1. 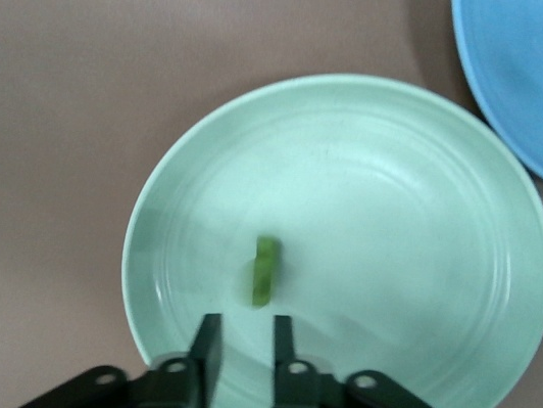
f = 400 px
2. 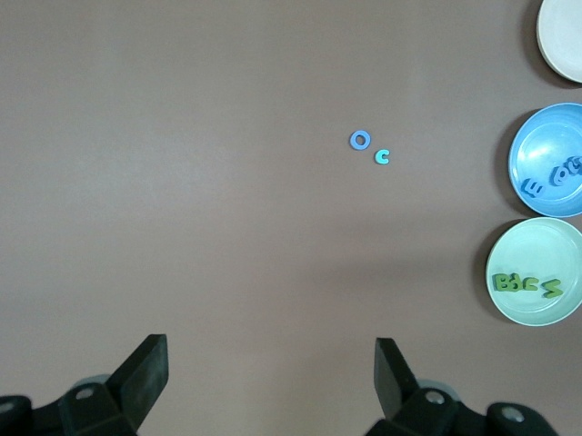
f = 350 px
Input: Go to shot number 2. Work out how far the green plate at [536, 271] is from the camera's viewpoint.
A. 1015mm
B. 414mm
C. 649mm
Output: C
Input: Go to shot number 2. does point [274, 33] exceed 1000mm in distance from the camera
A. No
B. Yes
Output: A
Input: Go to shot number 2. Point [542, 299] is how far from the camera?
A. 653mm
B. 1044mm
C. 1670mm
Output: A
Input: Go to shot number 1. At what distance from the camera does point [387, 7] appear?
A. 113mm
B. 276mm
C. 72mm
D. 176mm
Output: D
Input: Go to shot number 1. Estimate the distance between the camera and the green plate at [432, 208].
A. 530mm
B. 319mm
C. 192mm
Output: C
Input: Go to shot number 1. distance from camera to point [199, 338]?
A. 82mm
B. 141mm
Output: B
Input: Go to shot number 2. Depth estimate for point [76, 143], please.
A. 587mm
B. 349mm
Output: A
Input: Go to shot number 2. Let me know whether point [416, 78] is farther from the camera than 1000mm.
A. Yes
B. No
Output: B
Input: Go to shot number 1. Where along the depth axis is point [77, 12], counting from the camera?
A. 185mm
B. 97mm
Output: A
